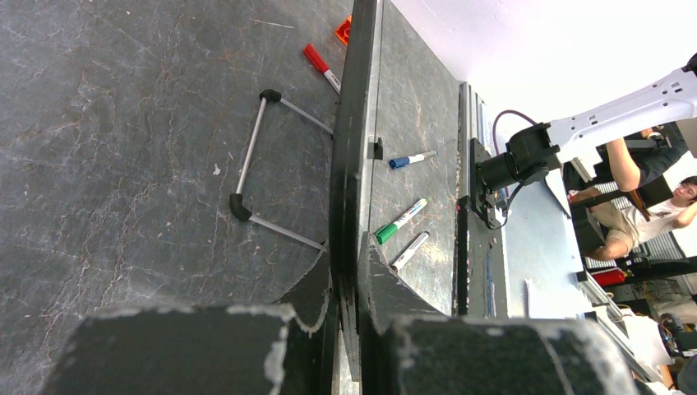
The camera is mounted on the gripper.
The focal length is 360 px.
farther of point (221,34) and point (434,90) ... point (434,90)
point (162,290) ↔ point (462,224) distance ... 46.4 cm
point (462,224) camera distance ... 58.8 cm
